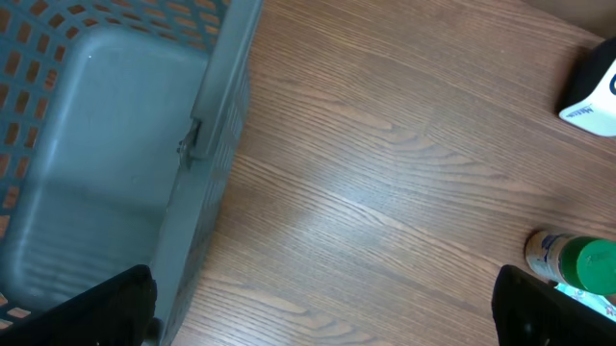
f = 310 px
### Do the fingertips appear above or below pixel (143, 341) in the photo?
above

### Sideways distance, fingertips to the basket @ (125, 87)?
24.1 centimeters to the left

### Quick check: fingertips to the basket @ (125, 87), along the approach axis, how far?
~34.3 centimeters

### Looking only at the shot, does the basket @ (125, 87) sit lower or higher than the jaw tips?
higher

